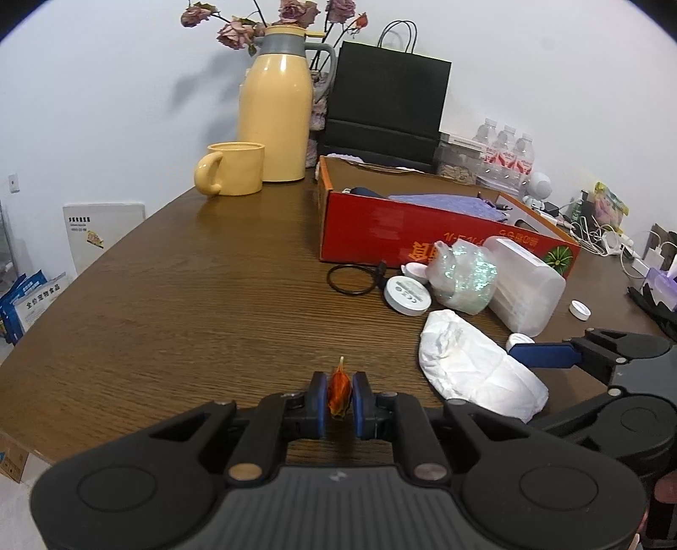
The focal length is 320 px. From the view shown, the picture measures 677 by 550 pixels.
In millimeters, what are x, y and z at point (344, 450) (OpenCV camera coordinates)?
(3, 75, 151)

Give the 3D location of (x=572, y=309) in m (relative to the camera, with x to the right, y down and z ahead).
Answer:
(0.284, 0.005, 0.307)

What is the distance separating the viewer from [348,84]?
0.57 meters

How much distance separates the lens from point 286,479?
57 millimetres

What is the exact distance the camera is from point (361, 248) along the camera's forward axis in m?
0.30

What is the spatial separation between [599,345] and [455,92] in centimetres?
76.6

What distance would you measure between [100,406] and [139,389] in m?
0.03

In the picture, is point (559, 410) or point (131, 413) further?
point (559, 410)

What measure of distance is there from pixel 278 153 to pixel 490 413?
0.54 meters

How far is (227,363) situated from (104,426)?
0.09 m

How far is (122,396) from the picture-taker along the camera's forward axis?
0.15 m

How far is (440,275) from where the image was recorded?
246mm

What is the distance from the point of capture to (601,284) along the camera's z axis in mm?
428

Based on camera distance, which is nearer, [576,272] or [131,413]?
[131,413]

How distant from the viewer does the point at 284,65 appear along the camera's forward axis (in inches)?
16.89

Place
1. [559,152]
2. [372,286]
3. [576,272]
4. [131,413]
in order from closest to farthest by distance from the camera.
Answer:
[131,413], [372,286], [576,272], [559,152]

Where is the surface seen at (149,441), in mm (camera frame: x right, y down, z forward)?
(-48, 34, 63)

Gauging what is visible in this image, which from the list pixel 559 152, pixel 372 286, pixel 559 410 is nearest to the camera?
pixel 559 410

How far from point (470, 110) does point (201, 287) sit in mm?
808

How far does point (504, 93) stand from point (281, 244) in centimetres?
78.3

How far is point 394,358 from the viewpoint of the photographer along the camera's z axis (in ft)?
0.69

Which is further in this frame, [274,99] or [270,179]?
[270,179]

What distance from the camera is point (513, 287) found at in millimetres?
241
